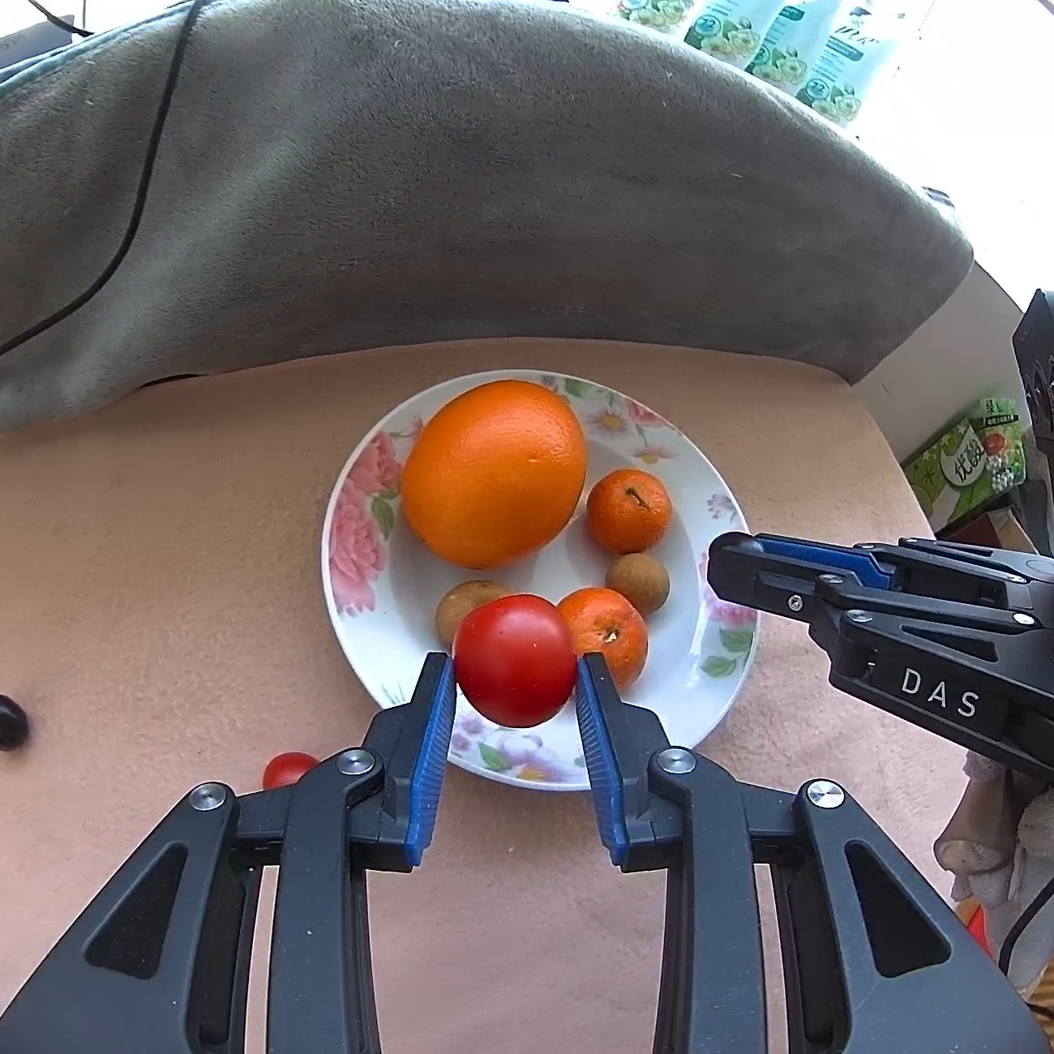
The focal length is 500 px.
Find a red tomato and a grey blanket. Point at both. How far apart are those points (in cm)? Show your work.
Red tomato: at (514, 649), depth ~ 11.1 cm
Grey blanket: at (370, 173), depth ~ 13.5 cm
Gap in the image plane ~ 16.0 cm
Depth gap = 13.5 - 11.1 = 2.4 cm
Distance = sqrt(gap in the image plane**2 + depth gap**2) = sqrt(16.0**2 + 2.4**2) = 16.2 cm
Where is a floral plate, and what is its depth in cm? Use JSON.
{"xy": [383, 583], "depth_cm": 17.9}
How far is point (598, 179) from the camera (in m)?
0.167
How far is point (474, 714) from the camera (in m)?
0.164
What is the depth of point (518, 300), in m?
0.227
